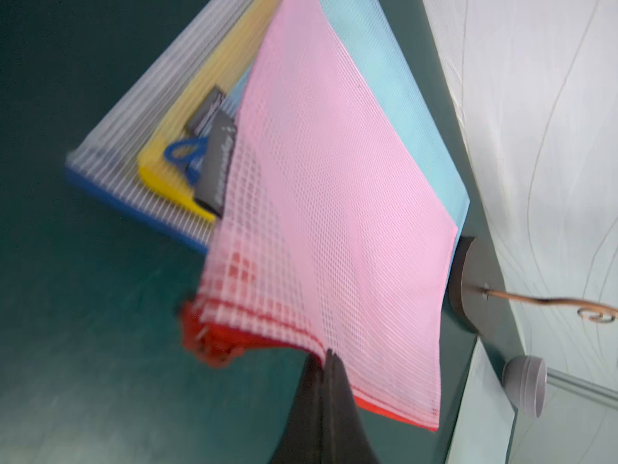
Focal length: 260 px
**When you look at this photo, can you tell me which of the two, pixel (x=270, y=67) or pixel (x=517, y=338), is positioned farther away from the camera that took it?**
pixel (x=517, y=338)

**Compare the depth of pixel (x=471, y=137) and pixel (x=164, y=156); which is closer to the camera?**
pixel (x=164, y=156)

**which is nearer, pixel (x=394, y=210) or pixel (x=443, y=299)**
pixel (x=394, y=210)

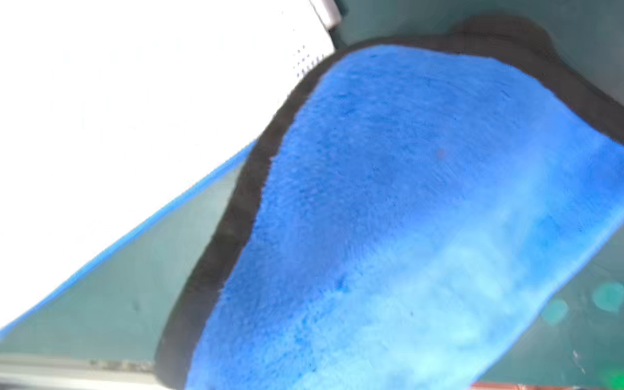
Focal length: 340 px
**When you look at this photo, can you tell me which of the two, pixel (x=6, y=300) or pixel (x=56, y=4), is positioned farther away from the camera that took it?**
pixel (x=6, y=300)

**Compare the depth of pixel (x=294, y=276) and pixel (x=29, y=169); which is closer to the camera?**
pixel (x=294, y=276)

**which is nearer, pixel (x=533, y=331) or pixel (x=86, y=209)**
pixel (x=533, y=331)

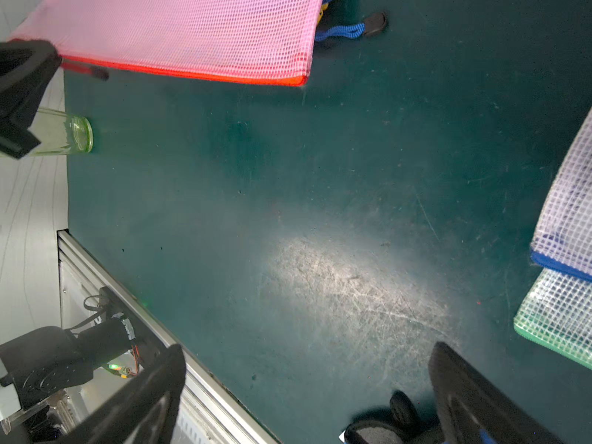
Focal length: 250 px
**When you look at this photo, can you tell me which of the two, pixel (x=14, y=407) or pixel (x=550, y=128), is positioned farther away from the camera that took it?**
pixel (x=14, y=407)

**Compare the depth of pixel (x=255, y=366) and pixel (x=485, y=429); which is closer to the camera?**
pixel (x=485, y=429)

**which is nearer, pixel (x=186, y=195) or pixel (x=288, y=328)**
pixel (x=288, y=328)

